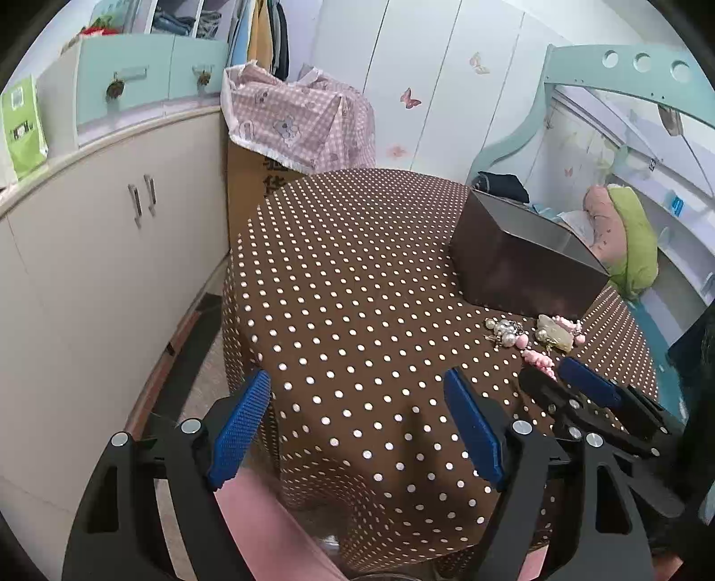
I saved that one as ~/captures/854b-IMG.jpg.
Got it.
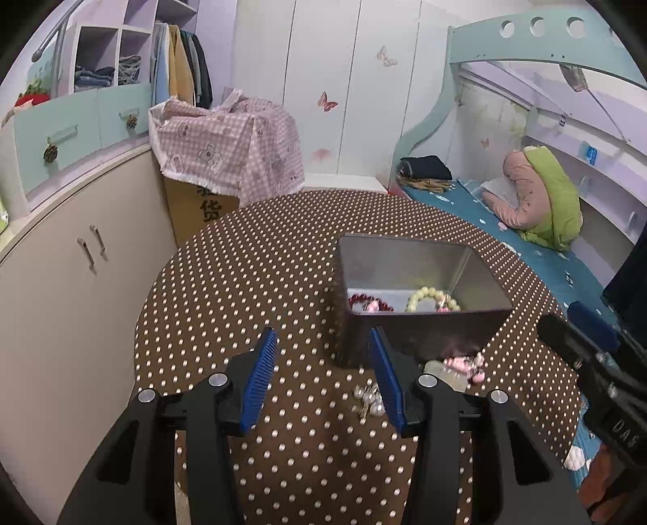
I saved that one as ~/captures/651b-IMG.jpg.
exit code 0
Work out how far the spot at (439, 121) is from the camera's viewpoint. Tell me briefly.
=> Around 1387 millimeters.
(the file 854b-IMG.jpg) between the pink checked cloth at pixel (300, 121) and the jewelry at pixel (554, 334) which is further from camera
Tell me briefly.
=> The pink checked cloth is further.
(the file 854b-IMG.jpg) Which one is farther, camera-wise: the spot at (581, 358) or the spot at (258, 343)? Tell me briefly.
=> The spot at (581, 358) is the farther one.
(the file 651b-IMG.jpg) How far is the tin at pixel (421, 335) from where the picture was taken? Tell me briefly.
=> The depth is 167 millimeters.
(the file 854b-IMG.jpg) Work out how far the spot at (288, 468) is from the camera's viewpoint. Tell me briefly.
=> Looks like 158 millimeters.
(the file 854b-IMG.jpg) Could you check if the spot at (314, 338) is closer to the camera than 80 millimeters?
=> No
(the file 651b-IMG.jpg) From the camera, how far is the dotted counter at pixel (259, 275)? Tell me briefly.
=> I'd estimate 275 millimeters.
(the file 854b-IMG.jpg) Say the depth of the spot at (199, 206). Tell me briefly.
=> Its depth is about 844 millimeters.
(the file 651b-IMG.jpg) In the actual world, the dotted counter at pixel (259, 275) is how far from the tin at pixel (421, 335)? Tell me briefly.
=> I'd say 184 millimeters.
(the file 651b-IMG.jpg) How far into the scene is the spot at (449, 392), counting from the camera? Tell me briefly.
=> The spot at (449, 392) sits about 66 millimeters away.
